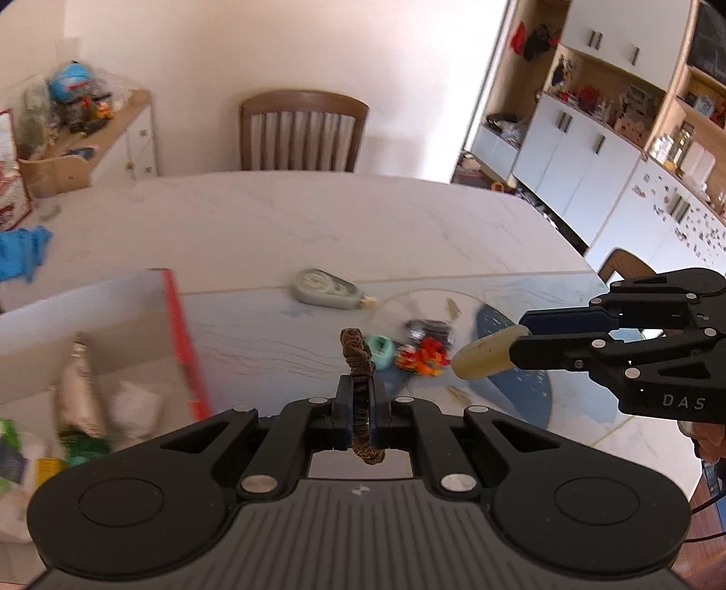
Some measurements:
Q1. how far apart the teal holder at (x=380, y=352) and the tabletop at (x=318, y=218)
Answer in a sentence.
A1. The tabletop at (x=318, y=218) lies at a distance from the teal holder at (x=380, y=352) of about 257 millimetres.

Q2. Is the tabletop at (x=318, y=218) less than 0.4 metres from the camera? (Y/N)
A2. N

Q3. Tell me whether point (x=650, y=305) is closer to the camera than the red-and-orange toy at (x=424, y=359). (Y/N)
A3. Y

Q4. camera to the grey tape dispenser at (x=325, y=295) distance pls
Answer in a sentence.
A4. The grey tape dispenser at (x=325, y=295) has a depth from the camera of 375 millimetres.

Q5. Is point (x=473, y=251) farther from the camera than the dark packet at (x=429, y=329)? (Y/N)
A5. Y

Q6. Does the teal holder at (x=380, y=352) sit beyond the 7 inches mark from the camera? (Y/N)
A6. Y

